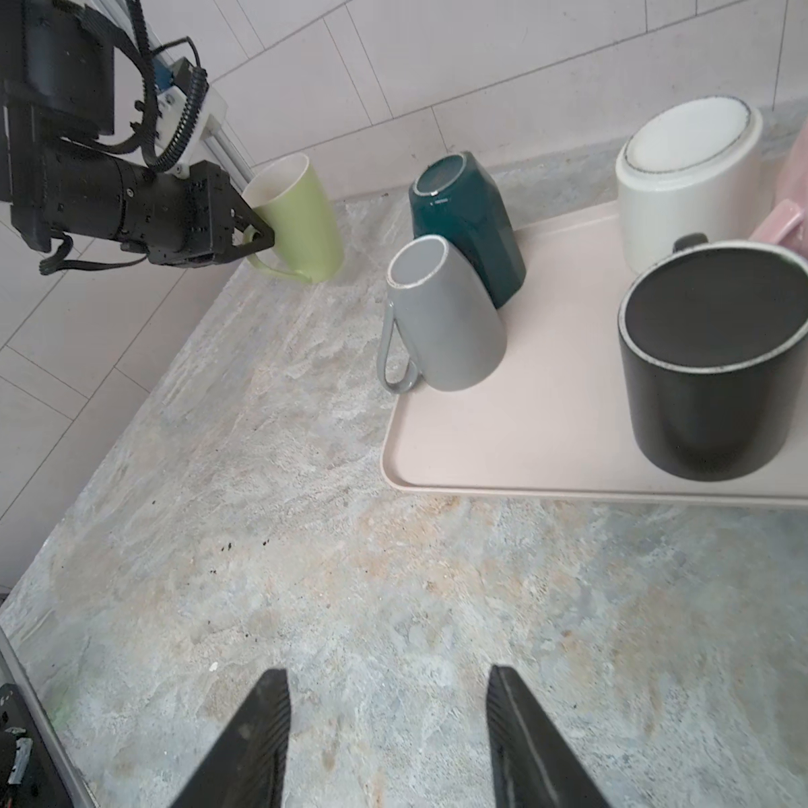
Question: Suppose the fingertips of the gripper sit at the origin. Along the camera axes, x right, y down, z forward, where is the handle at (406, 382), in inches?
Answer: (0.6, -3.6, 13.1)

Question: Give the vector from the gripper fingertips to the teal mug in inches, in the camera frame with x right, y down, z forward.
Answer: (2.1, -8.7, 10.6)

